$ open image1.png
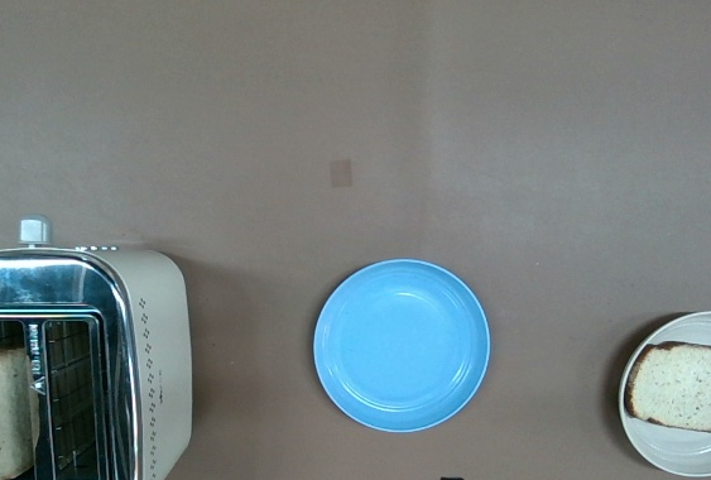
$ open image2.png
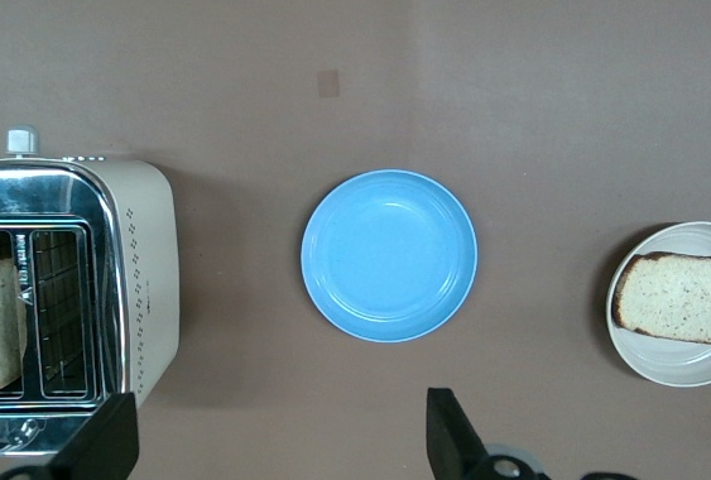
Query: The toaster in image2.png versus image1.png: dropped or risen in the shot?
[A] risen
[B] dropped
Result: [A]
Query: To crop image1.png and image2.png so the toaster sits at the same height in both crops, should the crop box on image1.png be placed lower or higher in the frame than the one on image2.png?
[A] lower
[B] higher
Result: [A]
